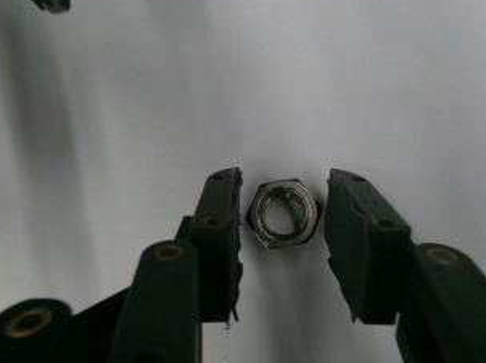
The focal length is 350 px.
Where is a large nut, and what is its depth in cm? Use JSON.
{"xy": [288, 191], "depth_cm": 10.3}
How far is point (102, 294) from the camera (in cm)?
12.1
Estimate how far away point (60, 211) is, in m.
0.130
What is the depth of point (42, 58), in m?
0.144
